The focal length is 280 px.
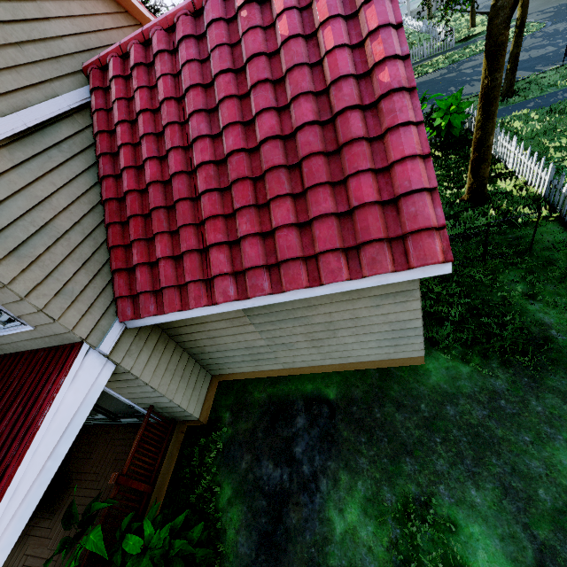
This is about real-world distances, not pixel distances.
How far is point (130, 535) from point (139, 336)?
2.96 metres

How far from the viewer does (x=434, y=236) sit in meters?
3.31

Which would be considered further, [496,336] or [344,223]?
[496,336]

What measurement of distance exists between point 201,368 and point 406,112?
6435 mm

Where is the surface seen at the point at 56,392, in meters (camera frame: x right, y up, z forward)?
(-3.18, -1.53, 3.97)

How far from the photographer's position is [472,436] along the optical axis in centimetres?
477

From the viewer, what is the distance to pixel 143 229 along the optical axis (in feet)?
15.8

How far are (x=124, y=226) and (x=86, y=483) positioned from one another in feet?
19.4

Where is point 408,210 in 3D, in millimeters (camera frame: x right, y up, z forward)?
(1499, 874, 3391)

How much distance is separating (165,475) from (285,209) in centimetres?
611

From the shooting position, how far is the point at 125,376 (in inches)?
205

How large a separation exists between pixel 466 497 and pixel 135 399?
20.3 ft

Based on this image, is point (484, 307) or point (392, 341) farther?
point (484, 307)

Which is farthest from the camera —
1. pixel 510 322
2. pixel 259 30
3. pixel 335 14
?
pixel 510 322

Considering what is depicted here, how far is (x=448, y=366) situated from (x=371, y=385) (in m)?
1.56

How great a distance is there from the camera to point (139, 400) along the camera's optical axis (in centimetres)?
600

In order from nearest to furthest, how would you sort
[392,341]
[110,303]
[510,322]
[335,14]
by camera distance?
[335,14] < [110,303] < [392,341] < [510,322]

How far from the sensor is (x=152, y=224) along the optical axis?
4684 millimetres

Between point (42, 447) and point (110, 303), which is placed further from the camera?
point (110, 303)

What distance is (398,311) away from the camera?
15.6 feet

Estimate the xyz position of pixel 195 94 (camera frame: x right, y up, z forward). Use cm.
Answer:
(-137, 295, 442)

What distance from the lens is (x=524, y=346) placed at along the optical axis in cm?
540

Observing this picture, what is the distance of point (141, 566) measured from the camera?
3725mm
